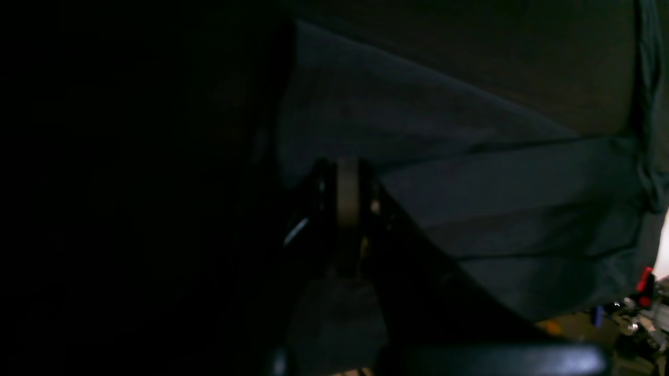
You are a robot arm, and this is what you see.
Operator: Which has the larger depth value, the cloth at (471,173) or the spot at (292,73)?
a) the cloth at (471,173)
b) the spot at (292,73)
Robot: a
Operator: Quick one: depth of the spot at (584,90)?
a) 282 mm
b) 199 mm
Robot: a
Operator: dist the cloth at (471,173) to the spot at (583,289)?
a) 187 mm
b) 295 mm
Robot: b
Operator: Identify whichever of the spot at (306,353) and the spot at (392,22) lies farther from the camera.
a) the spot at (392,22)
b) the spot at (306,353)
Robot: b
